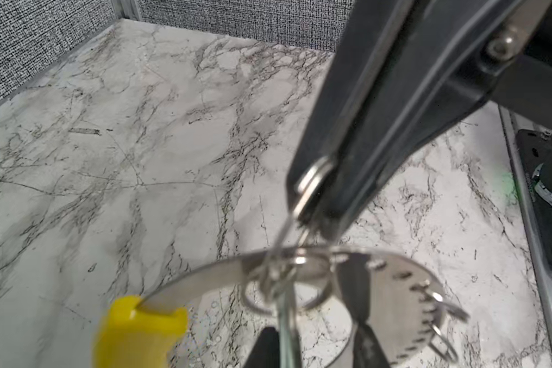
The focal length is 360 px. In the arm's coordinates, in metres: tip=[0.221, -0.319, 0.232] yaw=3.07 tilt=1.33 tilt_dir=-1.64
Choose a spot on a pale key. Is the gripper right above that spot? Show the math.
Pale key: at (290, 366)
Spot straight below the gripper: (310, 349)
Offset right in the picture ≈ -0.004 m
Offset up in the picture ≈ -0.008 m
Picture right, in the arm's axes = (cos(yaw), sin(yaw)) = (cos(3.07), sin(3.07)) = (-0.997, 0.072)
Picture up, in the arm's axes = (-sin(yaw), cos(yaw)) = (-0.072, -0.997)
Move = offset right × picture right + offset up × picture up = -0.004 × (-0.997, 0.072) + (-0.008) × (-0.072, -0.997) = (0.005, 0.008) m
Goal = tip + move = (0.221, -0.319) + (0.005, 0.008) = (0.226, -0.311) m
Length of the move = √(0.005² + 0.008²) = 0.009 m
Lined up (within 0.02 m)? 0.009 < 0.02, so yes
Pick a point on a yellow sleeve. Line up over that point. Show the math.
Yellow sleeve: at (138, 350)
Spot straight below the gripper: (310, 349)
Offset right in the picture ≈ -0.048 m
Offset up in the picture ≈ 0.004 m
Picture right, in the arm's axes = (cos(yaw), sin(yaw)) = (cos(3.07), sin(3.07)) = (-0.997, 0.072)
Picture up, in the arm's axes = (-sin(yaw), cos(yaw)) = (-0.072, -0.997)
Move = offset right × picture right + offset up × picture up = -0.048 × (-0.997, 0.072) + 0.004 × (-0.072, -0.997) = (0.048, -0.007) m
Goal = tip + move = (0.221, -0.319) + (0.048, -0.007) = (0.269, -0.326) m
Length of the move = √(0.048² + (-0.007)²) = 0.049 m
Lined up to begin with (within 0.02 m)? 0.049 ≥ 0.02, so no
